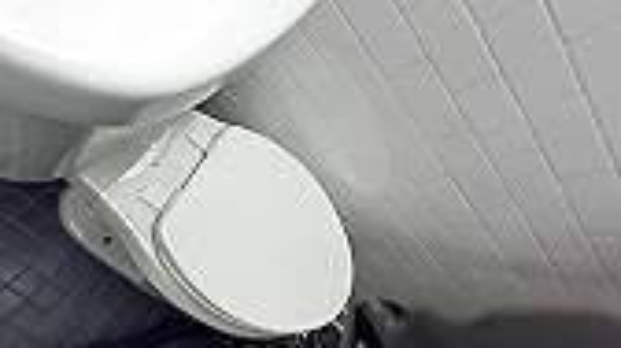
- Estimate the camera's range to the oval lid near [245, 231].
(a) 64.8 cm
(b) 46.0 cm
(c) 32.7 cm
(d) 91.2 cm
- (a) 64.8 cm
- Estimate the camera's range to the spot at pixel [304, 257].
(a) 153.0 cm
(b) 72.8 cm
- (b) 72.8 cm
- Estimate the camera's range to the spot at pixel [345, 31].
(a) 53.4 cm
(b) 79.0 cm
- (a) 53.4 cm
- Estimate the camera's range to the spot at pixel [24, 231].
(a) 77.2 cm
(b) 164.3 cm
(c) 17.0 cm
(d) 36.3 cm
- (a) 77.2 cm
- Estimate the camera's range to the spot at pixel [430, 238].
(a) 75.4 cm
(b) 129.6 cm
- (a) 75.4 cm
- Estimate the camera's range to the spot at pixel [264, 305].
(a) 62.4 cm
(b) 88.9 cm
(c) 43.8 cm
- (a) 62.4 cm
